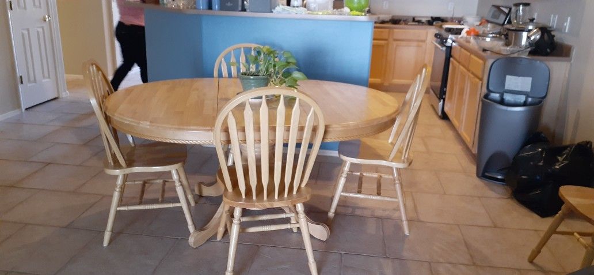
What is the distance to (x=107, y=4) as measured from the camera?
212 inches

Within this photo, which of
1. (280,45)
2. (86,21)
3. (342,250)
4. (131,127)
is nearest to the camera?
(131,127)

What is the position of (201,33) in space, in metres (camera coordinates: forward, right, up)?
(3.17, -0.67, 0.73)

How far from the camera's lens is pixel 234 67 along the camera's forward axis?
112 inches

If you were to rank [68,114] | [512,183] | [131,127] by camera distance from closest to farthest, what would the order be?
[131,127], [512,183], [68,114]

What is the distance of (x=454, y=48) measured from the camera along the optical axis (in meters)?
4.15

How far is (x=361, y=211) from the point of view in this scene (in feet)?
8.22

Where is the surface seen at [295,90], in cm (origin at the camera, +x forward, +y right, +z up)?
(156, 0, 16)

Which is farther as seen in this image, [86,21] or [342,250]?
[86,21]

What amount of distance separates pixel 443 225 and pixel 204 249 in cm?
124

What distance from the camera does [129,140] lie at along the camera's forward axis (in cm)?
239

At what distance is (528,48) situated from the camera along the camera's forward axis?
312cm

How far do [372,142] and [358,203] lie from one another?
0.39m

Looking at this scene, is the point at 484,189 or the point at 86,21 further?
the point at 86,21

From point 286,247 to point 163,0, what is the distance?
2.21 metres

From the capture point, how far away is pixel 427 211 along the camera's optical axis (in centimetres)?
253

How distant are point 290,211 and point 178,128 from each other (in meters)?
0.86

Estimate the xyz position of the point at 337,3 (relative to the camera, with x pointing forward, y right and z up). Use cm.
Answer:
(585, 52, 173)

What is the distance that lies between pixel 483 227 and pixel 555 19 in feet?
6.12

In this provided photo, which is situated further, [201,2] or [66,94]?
[66,94]

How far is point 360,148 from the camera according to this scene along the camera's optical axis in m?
2.32

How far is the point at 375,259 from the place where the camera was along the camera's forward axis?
2.06 meters

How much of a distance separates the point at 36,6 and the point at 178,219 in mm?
3172
